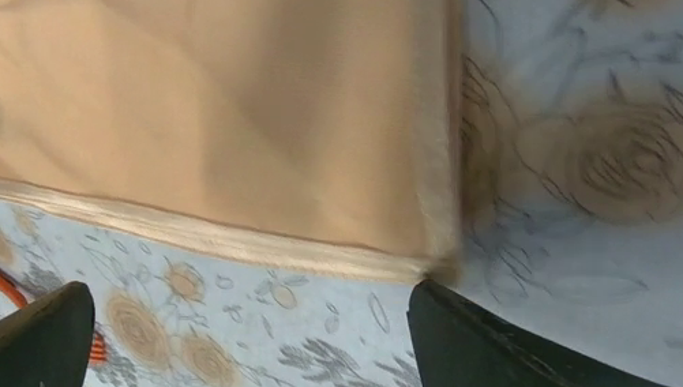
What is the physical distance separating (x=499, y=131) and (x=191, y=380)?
7.00 inches

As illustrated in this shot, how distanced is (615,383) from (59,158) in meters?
0.20

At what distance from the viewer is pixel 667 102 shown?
0.389 feet

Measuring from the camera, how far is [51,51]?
0.19 m

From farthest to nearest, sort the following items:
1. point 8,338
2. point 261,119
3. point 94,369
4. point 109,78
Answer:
point 94,369, point 109,78, point 261,119, point 8,338

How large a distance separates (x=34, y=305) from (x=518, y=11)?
11.6 centimetres

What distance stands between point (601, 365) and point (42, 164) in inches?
8.21

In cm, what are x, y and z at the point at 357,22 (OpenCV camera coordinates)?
(0.3, -3.8, 13.6)

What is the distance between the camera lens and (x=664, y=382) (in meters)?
0.14

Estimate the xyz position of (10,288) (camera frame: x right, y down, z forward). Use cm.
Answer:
(-18.1, 5.2, 29.8)

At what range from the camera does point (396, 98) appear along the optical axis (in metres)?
0.14

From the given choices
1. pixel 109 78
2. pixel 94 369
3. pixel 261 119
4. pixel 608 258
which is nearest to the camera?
pixel 608 258

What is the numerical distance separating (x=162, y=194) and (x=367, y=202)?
0.257ft

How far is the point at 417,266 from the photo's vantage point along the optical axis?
15.6 cm

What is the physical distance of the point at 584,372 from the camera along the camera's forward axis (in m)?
0.09

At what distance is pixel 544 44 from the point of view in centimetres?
12.4

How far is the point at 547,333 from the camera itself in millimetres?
151

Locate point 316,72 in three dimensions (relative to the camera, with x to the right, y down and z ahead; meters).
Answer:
(-0.006, -0.029, 0.145)

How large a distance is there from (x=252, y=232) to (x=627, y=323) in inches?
3.95

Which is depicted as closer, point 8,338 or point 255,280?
point 8,338

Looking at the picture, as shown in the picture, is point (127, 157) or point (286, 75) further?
point (127, 157)

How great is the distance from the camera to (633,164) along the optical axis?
126mm

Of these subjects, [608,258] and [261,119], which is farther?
[261,119]
